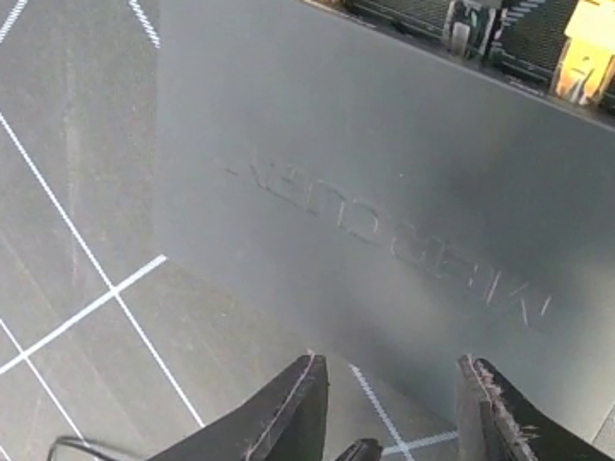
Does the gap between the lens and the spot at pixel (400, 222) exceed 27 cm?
No
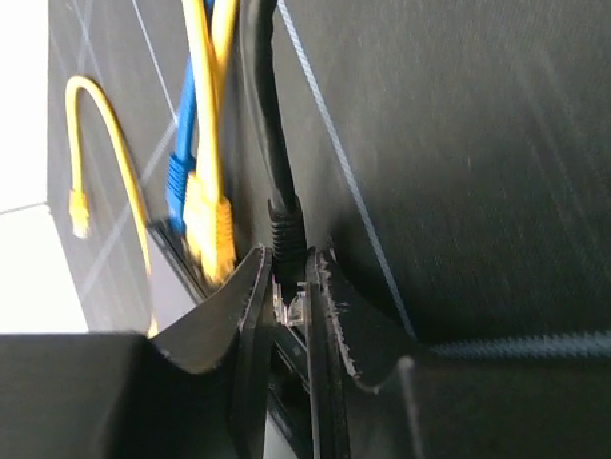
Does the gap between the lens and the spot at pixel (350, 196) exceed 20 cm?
No
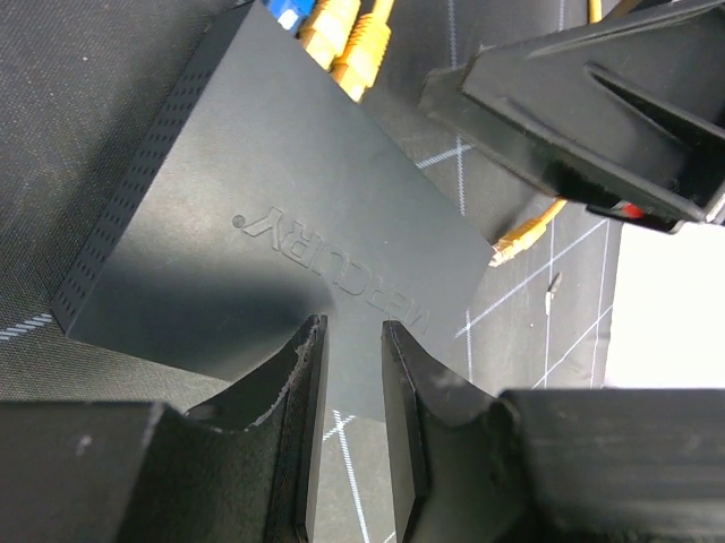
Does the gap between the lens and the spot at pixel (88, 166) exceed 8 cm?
Yes
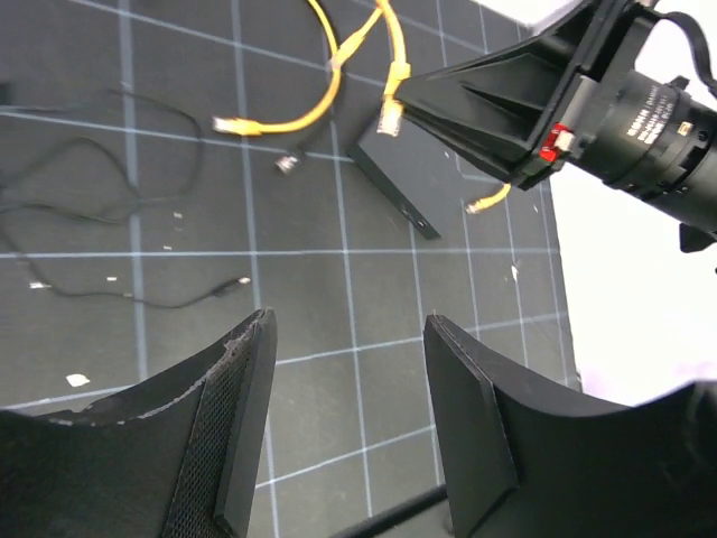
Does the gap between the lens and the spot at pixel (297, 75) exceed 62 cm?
No
